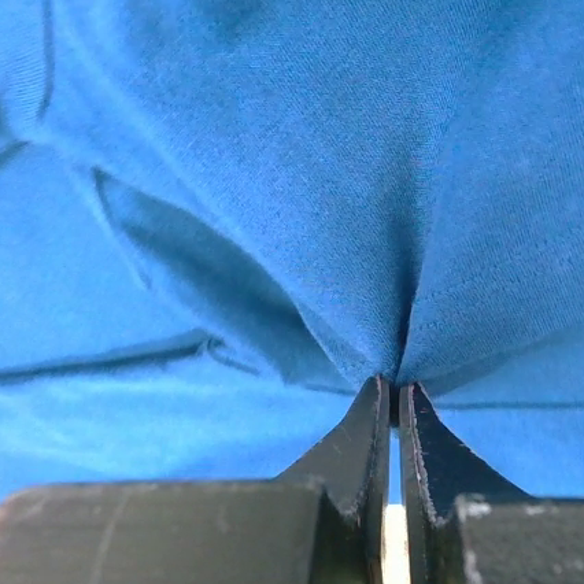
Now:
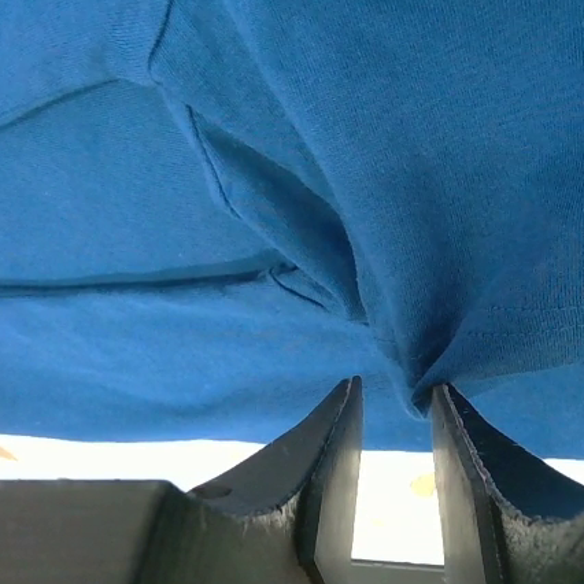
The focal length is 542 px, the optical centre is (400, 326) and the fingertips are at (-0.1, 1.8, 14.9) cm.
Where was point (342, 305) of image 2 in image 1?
[275, 373]
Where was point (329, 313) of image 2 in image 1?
[267, 380]
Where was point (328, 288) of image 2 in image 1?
[259, 360]
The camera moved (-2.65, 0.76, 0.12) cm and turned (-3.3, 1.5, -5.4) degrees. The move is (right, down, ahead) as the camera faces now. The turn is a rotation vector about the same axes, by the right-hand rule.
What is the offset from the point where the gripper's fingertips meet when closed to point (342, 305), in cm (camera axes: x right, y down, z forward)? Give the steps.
Match in image 1: (275, 373)
Lens distortion: small
Corrected for the turn = (275, 373) rotated by (3.3, -1.5, 5.4) degrees = (258, 329)
Shift in x = 258 - 342 = -84 px
Pixels from centre = 258 - 400 = -142 px
Depth = (focal length * move right - pixels from centre * move ahead) / shift = (542 * (-2.65) - (-142) * 0.12) / (-84) = (-1436.3 - (-17.04)) / (-84) = -1419.26 / (-84) = 16.9 cm
Right of the camera = (x - centre x) * depth / focal length = (342 - 400) * 16.9 / 542 = -1.8 cm
Down from the camera = (y - centre y) * depth / focal length = (305 - 326) * 16.9 / 542 = -0.7 cm
Offset = (right, down, depth) - fingertips = (-1.8, -0.7, 16.9) - (-0.1, 1.8, 14.9) = (-1.7, -2.5, 2.0) cm
Is that point where the fingertips would close? no
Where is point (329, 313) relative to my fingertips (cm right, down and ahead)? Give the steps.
Match in image 1: (267, 380)
Lens distortion: small
Corrected for the turn = (267, 380) rotated by (3.3, -1.5, 5.4) degrees = (249, 335)
Shift in x = 249 - 329 = -80 px
Pixels from centre = 249 - 400 = -151 px
Depth = (focal length * move right - pixels from centre * move ahead) / shift = (542 * (-2.65) - (-151) * 0.12) / (-80) = (-1436.3 - (-18.12)) / (-80) = -1418.18 / (-80) = 17.7 cm
Right of the camera = (x - centre x) * depth / focal length = (329 - 400) * 17.7 / 542 = -2.3 cm
Down from the camera = (y - centre y) * depth / focal length = (313 - 326) * 17.7 / 542 = -0.4 cm
Offset = (right, down, depth) - fingertips = (-2.3, -0.4, 17.7) - (-0.1, 1.8, 14.9) = (-2.2, -2.2, 2.8) cm
Is that point where the fingertips would close? no
